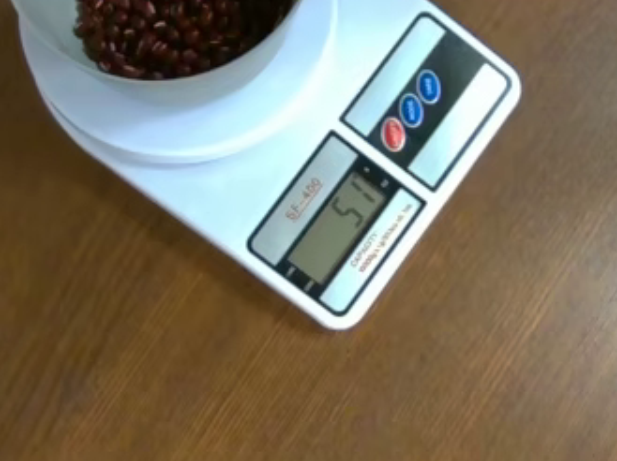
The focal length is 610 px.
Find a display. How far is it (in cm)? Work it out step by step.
Position in the image: (351, 208)
Endpoints: (304, 271), (370, 185)
Span in pixels = sqrt((370 - 304)**2 + (271 - 185)**2) = 108 px
True span ~ 5.1 cm
Depth = focal length * true span / span in pixels = 610 * 5.1 / 108 = 28.8 cm
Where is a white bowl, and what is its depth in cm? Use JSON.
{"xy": [40, 0], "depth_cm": 24.0}
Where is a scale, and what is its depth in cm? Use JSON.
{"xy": [310, 165], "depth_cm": 28.0}
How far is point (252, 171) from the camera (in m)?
0.278
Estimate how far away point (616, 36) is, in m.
0.309
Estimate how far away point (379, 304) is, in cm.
29.5
